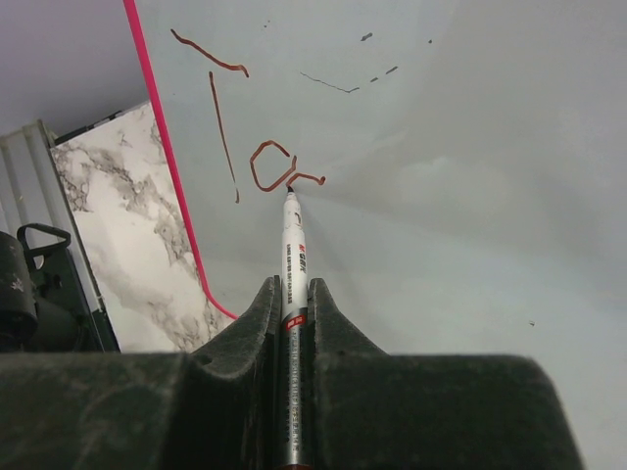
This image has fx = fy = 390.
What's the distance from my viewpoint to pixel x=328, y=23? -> Roughly 13.6 centimetres from the viewpoint.
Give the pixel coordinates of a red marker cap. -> I don't see the red marker cap anywhere in the frame.
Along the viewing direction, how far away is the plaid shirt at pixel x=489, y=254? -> I don't see any plaid shirt in this image.
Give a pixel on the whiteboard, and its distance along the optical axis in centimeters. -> x=441, y=196, 15.9 centimetres
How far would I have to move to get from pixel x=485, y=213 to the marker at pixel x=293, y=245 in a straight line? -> roughly 7.9 centimetres
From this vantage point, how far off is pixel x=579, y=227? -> Maybe 14.0 centimetres.
